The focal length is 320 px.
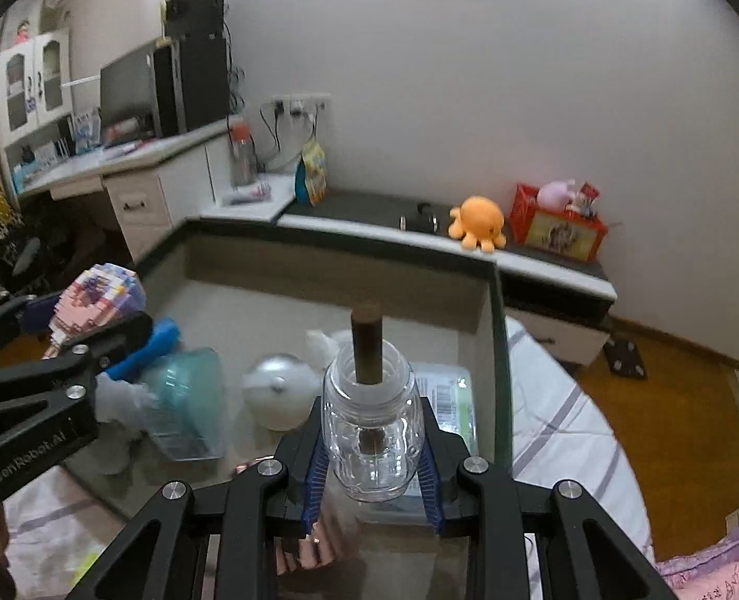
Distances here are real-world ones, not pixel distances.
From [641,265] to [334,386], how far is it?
160.8 centimetres

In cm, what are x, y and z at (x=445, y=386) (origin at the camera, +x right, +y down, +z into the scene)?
(4.1, 4.6, 16.7)

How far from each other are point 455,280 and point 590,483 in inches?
7.00

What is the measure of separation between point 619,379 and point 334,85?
1.641 metres

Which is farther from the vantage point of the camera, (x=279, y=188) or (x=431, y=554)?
(x=279, y=188)

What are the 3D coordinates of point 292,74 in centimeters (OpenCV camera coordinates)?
(-28.2, -85.2, 96.6)

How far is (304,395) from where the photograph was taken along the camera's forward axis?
0.150m

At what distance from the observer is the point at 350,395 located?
0.086m

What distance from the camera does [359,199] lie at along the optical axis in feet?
3.788

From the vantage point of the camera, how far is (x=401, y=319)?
0.812 feet

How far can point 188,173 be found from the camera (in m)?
0.883

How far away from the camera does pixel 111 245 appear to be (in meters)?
1.665

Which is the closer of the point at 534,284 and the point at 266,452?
the point at 266,452

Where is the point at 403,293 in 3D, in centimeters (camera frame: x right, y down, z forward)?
(2.7, -0.5, 25.0)

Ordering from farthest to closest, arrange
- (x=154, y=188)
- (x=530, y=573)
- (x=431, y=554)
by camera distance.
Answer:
1. (x=154, y=188)
2. (x=431, y=554)
3. (x=530, y=573)

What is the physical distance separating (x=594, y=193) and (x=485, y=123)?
485 mm

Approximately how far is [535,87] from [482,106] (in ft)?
0.703

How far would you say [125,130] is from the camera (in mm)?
1106

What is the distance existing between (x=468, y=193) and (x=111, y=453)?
1.242 meters

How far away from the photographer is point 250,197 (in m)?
1.046

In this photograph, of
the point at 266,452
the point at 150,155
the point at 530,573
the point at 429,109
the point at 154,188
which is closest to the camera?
the point at 530,573

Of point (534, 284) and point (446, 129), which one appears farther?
point (446, 129)

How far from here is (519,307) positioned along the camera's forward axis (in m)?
0.925
